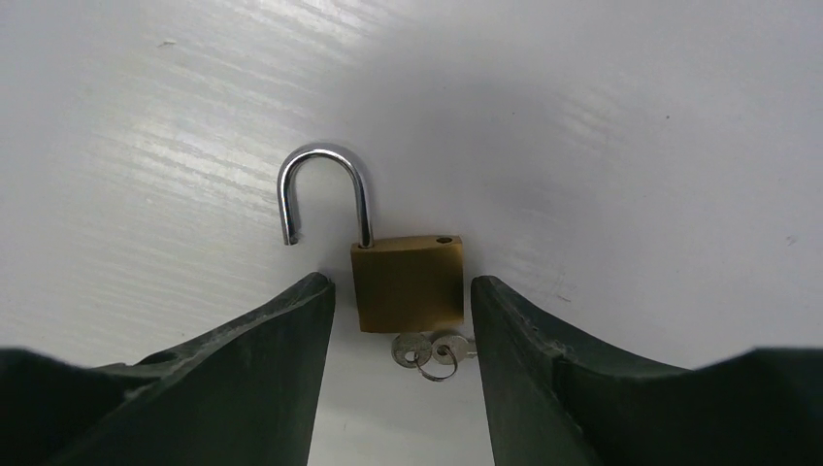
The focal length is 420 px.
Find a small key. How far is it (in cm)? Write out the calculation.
Location: (412, 344)
Opposite edges: (392, 350), (431, 350)
Apparent size = 431 - 392 = 39 px
Real size ≈ 1.5 cm
Distance from the camera = focal length * real size / apparent size = 420 * 1.5 / 39 = 16.2 cm
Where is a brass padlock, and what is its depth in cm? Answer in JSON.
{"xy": [407, 269], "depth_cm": 14.1}
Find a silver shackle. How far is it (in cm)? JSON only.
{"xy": [312, 150], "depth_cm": 13.3}
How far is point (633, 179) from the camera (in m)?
0.144
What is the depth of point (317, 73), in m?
0.127
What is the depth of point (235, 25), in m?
0.121
